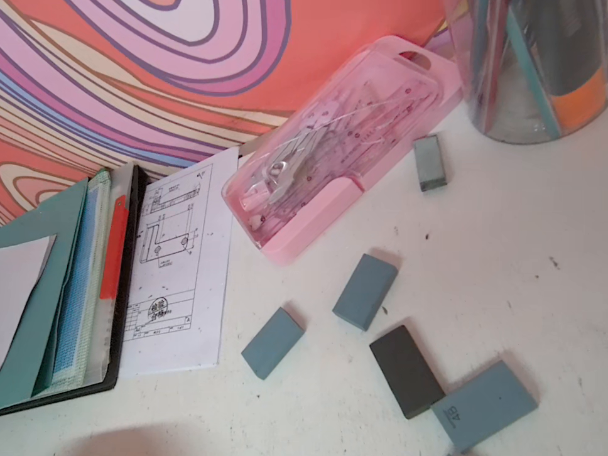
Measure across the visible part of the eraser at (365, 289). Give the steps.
True size ≈ 4.6 cm
Opposite edges: (348, 322), (382, 260)
Size in the image = sqrt((382 - 348)^2 + (322 - 260)^2) = 71 px
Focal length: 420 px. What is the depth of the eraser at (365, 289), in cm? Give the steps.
Distance = focal length * true size / size in the image = 420 * 4.6 / 71 = 27.2 cm
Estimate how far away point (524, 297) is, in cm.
24.5
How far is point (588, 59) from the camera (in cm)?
23.5
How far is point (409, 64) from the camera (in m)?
0.341
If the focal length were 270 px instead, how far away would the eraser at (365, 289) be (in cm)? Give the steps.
Distance = focal length * true size / size in the image = 270 * 4.6 / 71 = 17.5 cm
